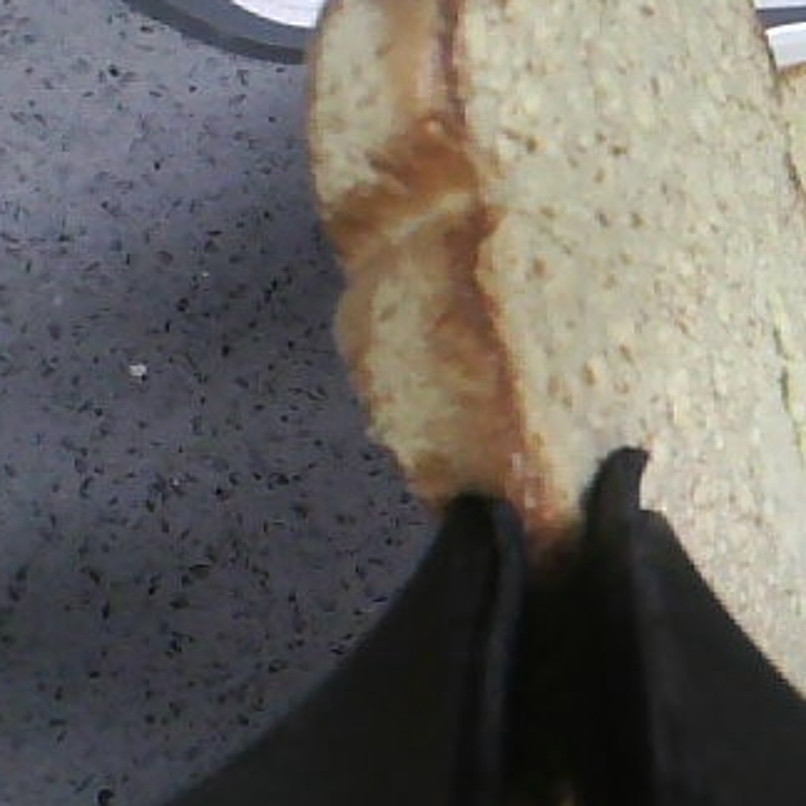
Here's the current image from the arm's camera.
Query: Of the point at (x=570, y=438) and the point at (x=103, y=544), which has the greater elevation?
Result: point at (x=570, y=438)
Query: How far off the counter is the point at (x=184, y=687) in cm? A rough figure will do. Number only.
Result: 0
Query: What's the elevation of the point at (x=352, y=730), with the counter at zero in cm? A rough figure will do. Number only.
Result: 17
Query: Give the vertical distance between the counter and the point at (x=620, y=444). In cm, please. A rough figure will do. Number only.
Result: 13
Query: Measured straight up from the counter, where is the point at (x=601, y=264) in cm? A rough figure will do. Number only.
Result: 14
